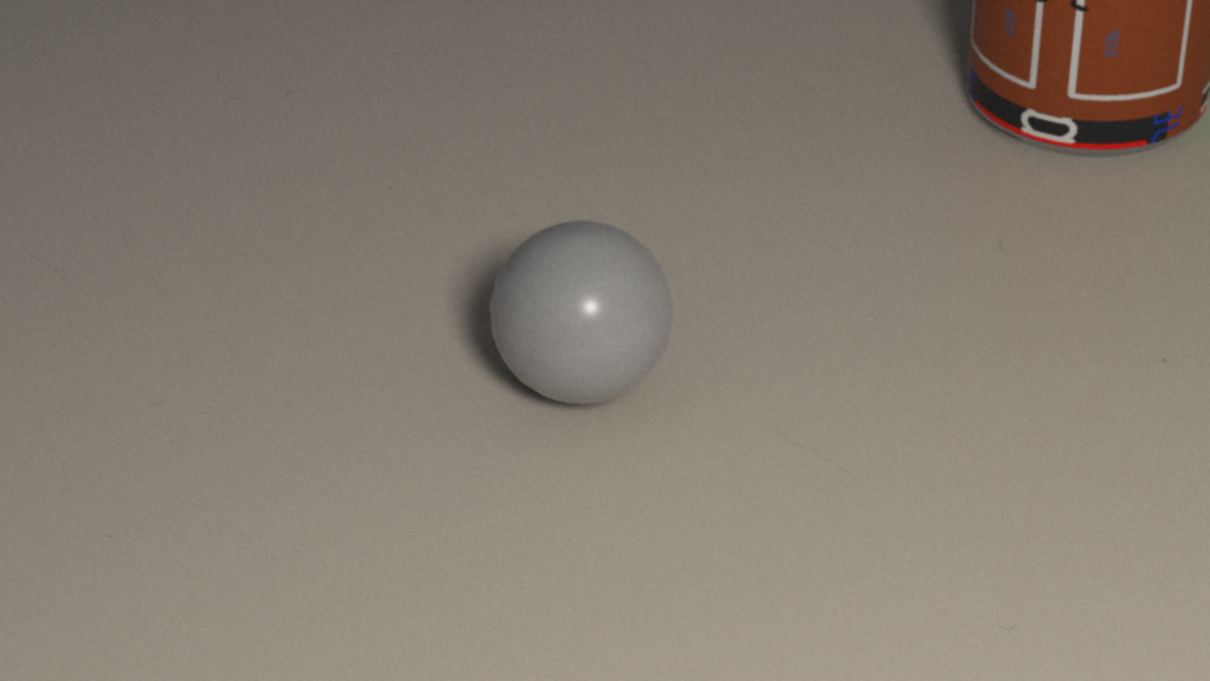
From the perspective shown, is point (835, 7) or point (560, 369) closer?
point (560, 369)

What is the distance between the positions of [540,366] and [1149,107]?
0.195 meters

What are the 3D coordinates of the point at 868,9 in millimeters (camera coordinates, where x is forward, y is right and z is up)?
(735, 78, 98)

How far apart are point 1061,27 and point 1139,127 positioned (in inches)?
1.47

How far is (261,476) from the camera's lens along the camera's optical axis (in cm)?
56.7

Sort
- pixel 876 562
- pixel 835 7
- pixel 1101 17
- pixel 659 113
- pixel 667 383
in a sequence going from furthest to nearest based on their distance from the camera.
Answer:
pixel 835 7 → pixel 659 113 → pixel 1101 17 → pixel 667 383 → pixel 876 562

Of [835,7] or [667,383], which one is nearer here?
[667,383]

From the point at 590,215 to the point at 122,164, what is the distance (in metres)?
0.131

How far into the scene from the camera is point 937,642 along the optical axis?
20.39 inches

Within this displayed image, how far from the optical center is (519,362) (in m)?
0.568

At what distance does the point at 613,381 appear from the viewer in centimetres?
56.7

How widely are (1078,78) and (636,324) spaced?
0.160 metres

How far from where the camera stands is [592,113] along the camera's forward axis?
2.269ft

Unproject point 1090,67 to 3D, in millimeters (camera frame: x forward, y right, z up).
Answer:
(647, 127, 71)

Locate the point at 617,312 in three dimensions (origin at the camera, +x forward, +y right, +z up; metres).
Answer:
(0.559, 0.003, 0.006)

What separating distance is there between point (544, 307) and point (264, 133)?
159mm

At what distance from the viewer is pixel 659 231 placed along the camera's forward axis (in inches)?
25.35

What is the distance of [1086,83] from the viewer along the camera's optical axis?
65.0 centimetres

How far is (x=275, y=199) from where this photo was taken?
26.00 inches

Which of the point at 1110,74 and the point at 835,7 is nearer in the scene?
the point at 1110,74

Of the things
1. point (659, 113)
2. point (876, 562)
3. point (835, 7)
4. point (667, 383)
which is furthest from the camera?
point (835, 7)

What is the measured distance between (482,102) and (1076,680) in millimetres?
268

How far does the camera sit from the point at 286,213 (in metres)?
0.655
